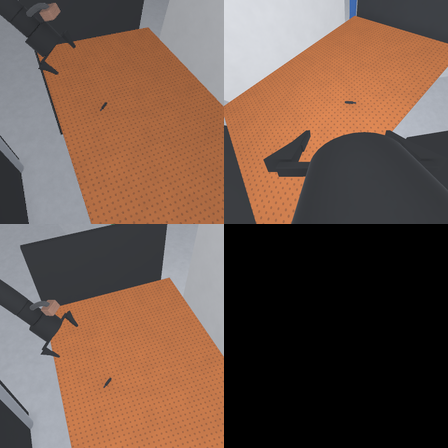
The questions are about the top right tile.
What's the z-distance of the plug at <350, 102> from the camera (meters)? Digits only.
0.298
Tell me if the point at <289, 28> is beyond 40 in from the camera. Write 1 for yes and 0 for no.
0
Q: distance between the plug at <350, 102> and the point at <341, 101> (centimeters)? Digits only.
3.3
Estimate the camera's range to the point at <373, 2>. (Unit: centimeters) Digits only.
45.8
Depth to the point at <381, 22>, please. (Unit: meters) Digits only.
0.487
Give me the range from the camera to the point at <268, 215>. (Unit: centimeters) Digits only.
21.6
